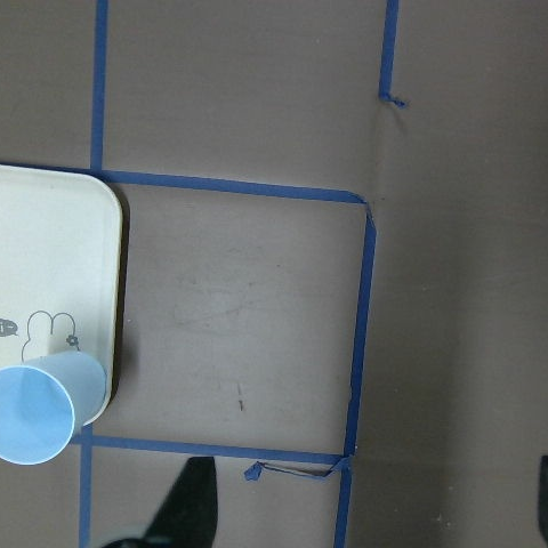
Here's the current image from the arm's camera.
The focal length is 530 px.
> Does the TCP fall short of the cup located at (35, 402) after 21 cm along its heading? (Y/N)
Y
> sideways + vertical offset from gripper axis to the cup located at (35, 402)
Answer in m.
0.277 m left; 0.083 m down
